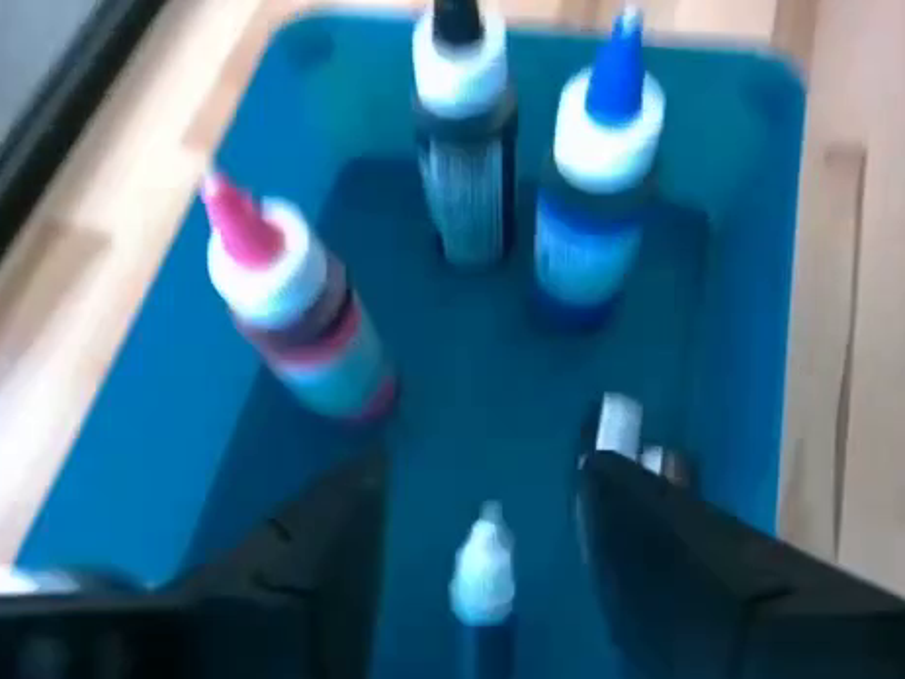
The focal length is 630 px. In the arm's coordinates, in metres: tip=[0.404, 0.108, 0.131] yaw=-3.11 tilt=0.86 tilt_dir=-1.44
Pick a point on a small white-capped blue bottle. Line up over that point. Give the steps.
Small white-capped blue bottle: pixel (608, 124)
Going straight down, the gripper lands at: (505, 593)
Gap right in the image ~ 0.039 m
Gap up in the image ~ 0.110 m
Image right, in the arm's axes = (cos(yaw), sin(yaw)) = (cos(-3.11), sin(-3.11)) = (-1.000, -0.032)
Image up, in the arm's axes = (-sin(yaw), cos(yaw)) = (0.032, -1.000)
Move = gap right * image right + gap up * image up = 0.039 * (-1.000, -0.032) + 0.110 * (0.032, -1.000) = (-0.035, -0.111) m
New position = tip + move = (0.404, 0.108) + (-0.035, -0.111) = (0.369, -0.003) m
Length of the move = sqrt((-0.035)**2 + (-0.111)**2) = 0.116 m
Lined up before moving (within 0.02 m)? 0.116 >= 0.02, so no
